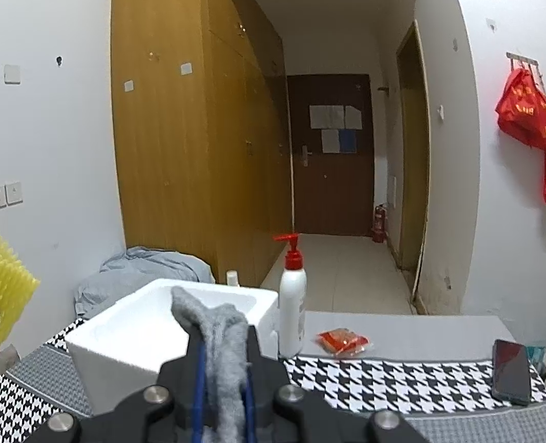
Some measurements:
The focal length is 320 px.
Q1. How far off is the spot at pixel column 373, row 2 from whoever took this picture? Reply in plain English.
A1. From where the picture was taken, the spot at pixel column 373, row 2 is about 2.40 metres away.

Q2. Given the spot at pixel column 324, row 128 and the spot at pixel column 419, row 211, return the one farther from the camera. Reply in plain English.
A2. When the spot at pixel column 324, row 128 and the spot at pixel column 419, row 211 are compared by camera distance, the farther is the spot at pixel column 324, row 128.

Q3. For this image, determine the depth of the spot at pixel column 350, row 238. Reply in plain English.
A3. The photo places the spot at pixel column 350, row 238 at a depth of 3.90 metres.

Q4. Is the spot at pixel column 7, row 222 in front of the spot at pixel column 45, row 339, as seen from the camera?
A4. yes

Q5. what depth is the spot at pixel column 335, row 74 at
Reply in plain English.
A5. The camera is separated from the spot at pixel column 335, row 74 by 3.56 metres.

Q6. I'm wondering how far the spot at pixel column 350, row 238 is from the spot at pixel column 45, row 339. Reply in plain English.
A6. The vector from the spot at pixel column 45, row 339 to the spot at pixel column 350, row 238 has a length of 3.48 metres.

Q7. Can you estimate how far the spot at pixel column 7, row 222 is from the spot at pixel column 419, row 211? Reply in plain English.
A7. The 3D distance between the spot at pixel column 419, row 211 and the spot at pixel column 7, row 222 comes to 2.91 metres.

